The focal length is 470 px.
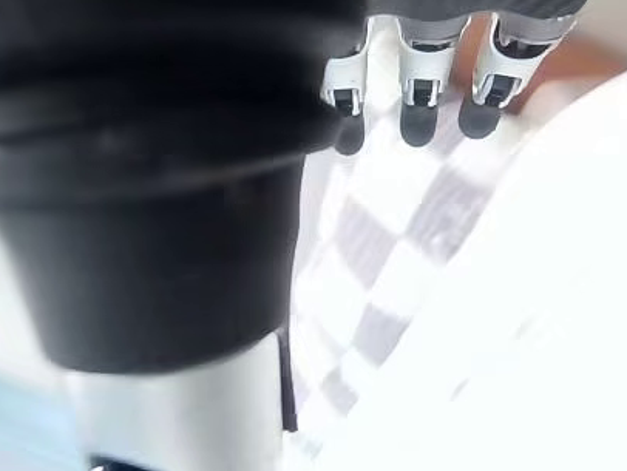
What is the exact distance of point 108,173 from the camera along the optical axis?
1.79 inches

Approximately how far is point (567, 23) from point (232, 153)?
9.8 cm

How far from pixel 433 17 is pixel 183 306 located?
6.9 cm

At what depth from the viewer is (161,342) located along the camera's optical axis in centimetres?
5.2

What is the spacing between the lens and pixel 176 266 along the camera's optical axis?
0.164 feet

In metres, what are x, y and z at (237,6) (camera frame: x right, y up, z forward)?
(-0.007, 0.021, 0.045)

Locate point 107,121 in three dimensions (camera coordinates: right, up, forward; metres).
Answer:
(-0.019, 0.010, 0.045)

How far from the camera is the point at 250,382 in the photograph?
58mm

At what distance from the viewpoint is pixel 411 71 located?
15.3cm

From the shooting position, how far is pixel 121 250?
0.159 ft

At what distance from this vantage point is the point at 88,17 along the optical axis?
0.042m

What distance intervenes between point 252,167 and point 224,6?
0.59 inches

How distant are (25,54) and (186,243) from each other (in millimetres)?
21

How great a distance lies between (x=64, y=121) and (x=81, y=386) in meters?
0.029

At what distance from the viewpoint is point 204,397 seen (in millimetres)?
55

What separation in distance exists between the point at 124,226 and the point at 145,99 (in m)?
0.012

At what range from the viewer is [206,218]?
0.049 meters

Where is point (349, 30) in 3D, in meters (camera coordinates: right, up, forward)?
(0.004, 0.024, 0.054)
